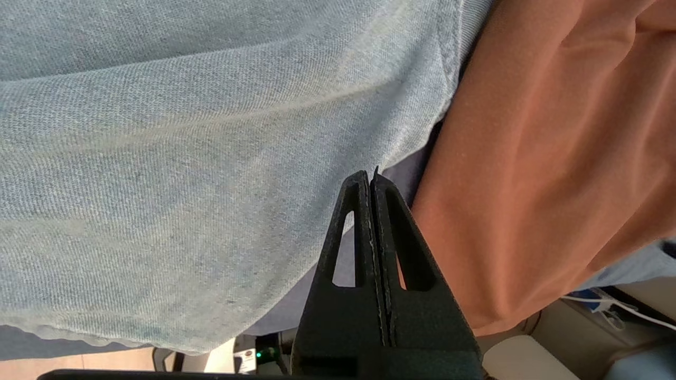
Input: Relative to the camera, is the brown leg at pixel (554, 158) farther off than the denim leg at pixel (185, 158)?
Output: yes
